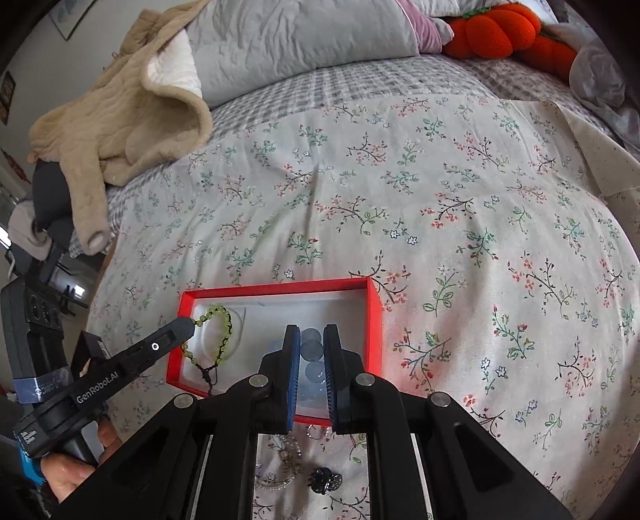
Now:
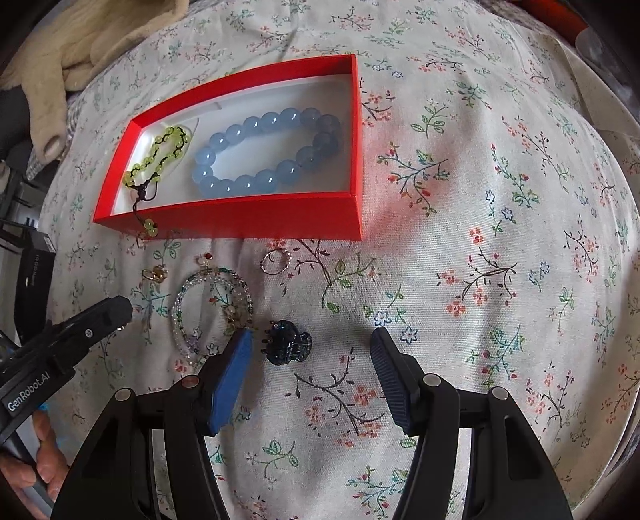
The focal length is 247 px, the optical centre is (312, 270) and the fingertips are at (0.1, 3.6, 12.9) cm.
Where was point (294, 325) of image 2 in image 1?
[330, 469]
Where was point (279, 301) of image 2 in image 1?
[319, 453]
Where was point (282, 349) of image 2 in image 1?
[321, 486]
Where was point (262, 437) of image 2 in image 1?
out of view
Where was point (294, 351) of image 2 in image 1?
[330, 486]
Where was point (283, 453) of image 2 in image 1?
out of view
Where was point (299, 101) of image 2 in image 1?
[327, 317]
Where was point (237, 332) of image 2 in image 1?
[289, 468]
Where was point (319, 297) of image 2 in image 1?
[348, 454]
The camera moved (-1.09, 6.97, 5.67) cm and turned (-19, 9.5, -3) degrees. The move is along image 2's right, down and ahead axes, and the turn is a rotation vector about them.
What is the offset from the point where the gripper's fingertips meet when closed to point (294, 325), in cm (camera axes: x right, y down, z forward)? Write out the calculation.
In image 1: (330, 469)
Lens distortion: too large to triangulate
Depth by eye ≈ 13.1 cm
Right of the camera = (x - centre x) × depth / focal length = (294 - 312) × 13.1 / 247 = -1.0 cm
Down from the camera = (y - centre y) × depth / focal length = (325 - 270) × 13.1 / 247 = 2.9 cm
Offset = (right, down, depth) - fingertips = (-1.0, 2.9, 13.1) - (0.1, 3.6, 12.9) = (-1.1, -0.7, 0.2) cm
If I closed now, would that point be between the fingertips? yes
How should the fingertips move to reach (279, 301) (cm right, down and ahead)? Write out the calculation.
In image 1: (319, 453)
Lens distortion: too large to triangulate
Depth by eye ≈ 13.7 cm
Right of the camera = (x - centre x) × depth / focal length = (279 - 312) × 13.7 / 247 = -1.8 cm
Down from the camera = (y - centre y) × depth / focal length = (301 - 270) × 13.7 / 247 = 1.7 cm
Offset = (right, down, depth) - fingertips = (-1.8, 1.7, 13.7) - (0.1, 3.6, 12.9) = (-1.9, -1.9, 0.8) cm
If I closed now, would that point be between the fingertips? maybe
